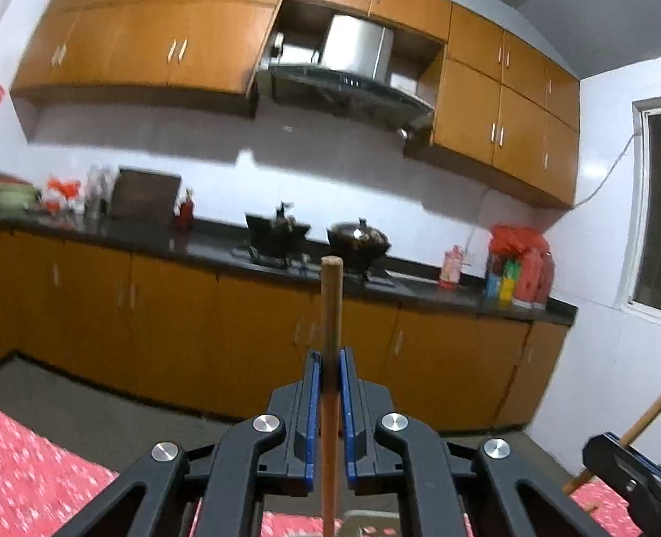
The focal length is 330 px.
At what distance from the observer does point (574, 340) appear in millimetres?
1520

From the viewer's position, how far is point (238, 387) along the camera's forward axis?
4.279 feet

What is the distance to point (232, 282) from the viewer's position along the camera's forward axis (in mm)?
1230

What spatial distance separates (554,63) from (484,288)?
1.679 meters

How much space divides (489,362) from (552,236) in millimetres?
1045

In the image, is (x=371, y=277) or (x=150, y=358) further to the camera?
(x=371, y=277)

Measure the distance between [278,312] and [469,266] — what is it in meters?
1.333

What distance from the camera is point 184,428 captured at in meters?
1.215

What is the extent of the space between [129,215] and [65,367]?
887mm

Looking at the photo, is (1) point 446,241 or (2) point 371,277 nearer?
(2) point 371,277

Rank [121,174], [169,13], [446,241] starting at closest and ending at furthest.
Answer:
[169,13] → [121,174] → [446,241]

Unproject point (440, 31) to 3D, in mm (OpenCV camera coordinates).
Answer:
(599, -1299, 1384)

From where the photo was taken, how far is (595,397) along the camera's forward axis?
1.252 meters

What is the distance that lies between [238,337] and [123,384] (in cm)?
62.8

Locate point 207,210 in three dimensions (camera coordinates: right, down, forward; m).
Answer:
(-0.672, -0.318, 1.703)

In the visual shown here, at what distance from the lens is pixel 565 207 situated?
1.732 meters

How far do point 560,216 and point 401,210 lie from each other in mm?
1128

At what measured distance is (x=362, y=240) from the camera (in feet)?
4.915

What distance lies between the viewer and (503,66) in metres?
1.466

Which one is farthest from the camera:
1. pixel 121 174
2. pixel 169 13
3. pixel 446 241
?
pixel 446 241

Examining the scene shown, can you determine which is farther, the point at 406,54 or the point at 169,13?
the point at 406,54

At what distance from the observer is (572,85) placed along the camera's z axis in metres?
1.563

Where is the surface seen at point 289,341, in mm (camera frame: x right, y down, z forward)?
(-166, 295, 1304)
